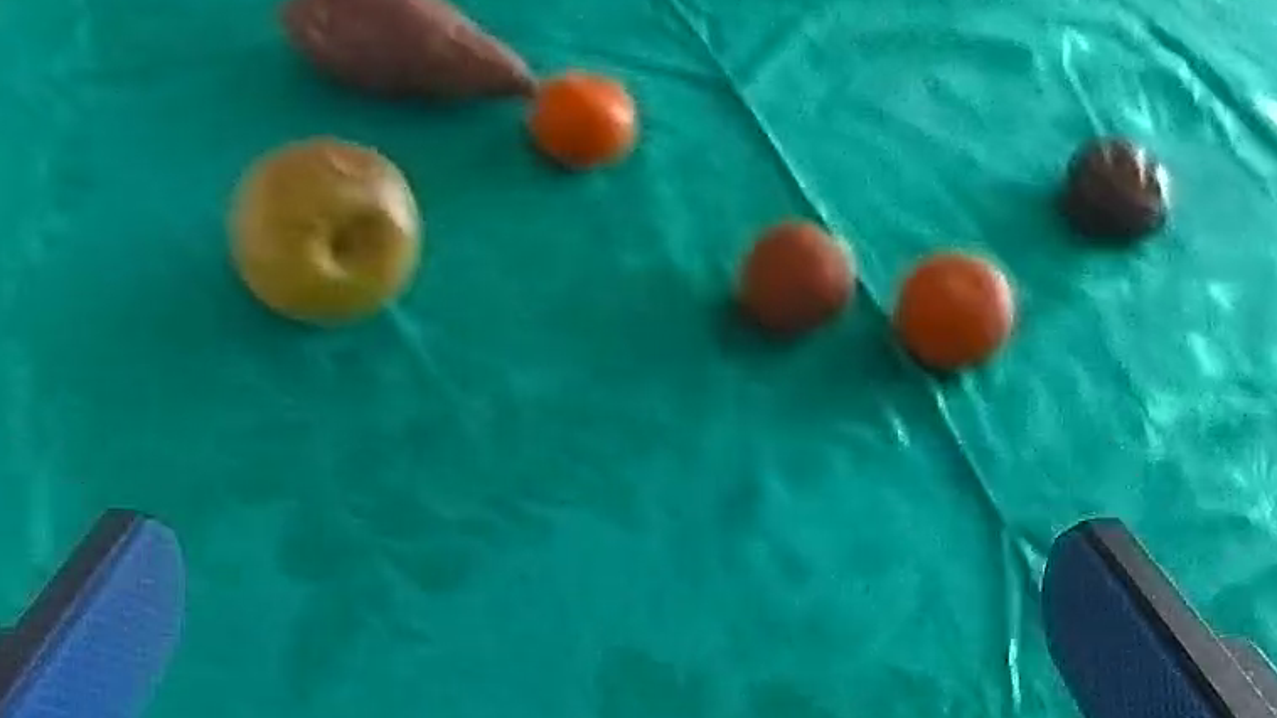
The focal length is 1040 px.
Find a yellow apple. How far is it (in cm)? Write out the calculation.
Position in the image: (325, 230)
Opposite edges: (229, 230), (420, 230)
Size in the image = 420 - 229 = 191 px
Real size ~ 5.0 cm
Distance = focal length * real size / size in the image = 1040 * 5.0 / 191 = 27.2 cm
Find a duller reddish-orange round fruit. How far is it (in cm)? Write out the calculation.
Position in the image: (792, 283)
Opposite edges: (760, 327), (830, 234)
Size in the image = sqrt((830 - 760)**2 + (327 - 234)**2) = 116 px
Real size ~ 3.2 cm
Distance = focal length * real size / size in the image = 1040 * 3.2 / 116 = 28.7 cm
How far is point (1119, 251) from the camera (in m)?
0.337
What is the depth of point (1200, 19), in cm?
48.7
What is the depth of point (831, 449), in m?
0.265
